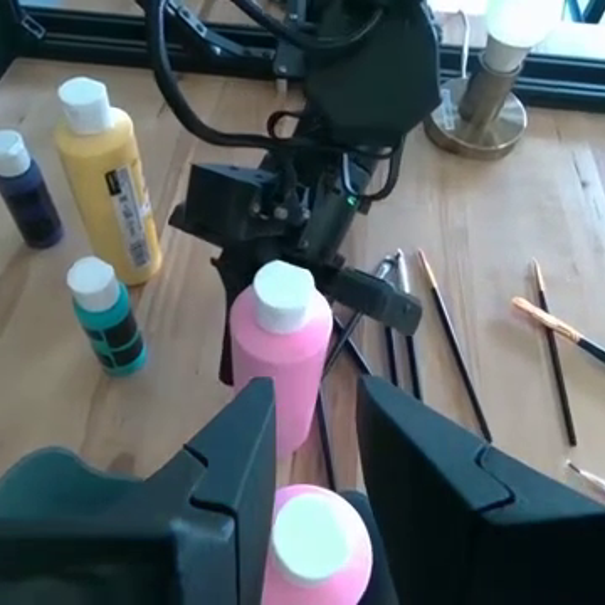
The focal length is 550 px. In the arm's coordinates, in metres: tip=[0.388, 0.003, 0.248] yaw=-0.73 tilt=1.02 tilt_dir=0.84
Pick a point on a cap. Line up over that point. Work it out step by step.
Cap: at (316, 538)
Where the gripper would land: (303, 524)
Gap right in the image ≈ 0.004 m
Gap up in the image ≈ -0.004 m
Image right, in the arm's axes = (cos(yaw), sin(yaw)) = (cos(-0.73), sin(-0.73)) = (0.745, -0.667)
Image up, in the arm's axes = (-sin(yaw), cos(yaw)) = (0.667, 0.745)
Move = gap right · image right + gap up · image up = 0.004 · (0.745, -0.667) + (-0.004) · (0.667, 0.745) = (0.000, -0.006) m
Target = tip + move = (0.388, 0.003) + (0.000, -0.006) = (0.388, -0.003) m
Length of the move = √(0.000² + (-0.006)²) = 0.006 m
Lined up before moving (within 0.02 m)? 0.006 < 0.02, so yes
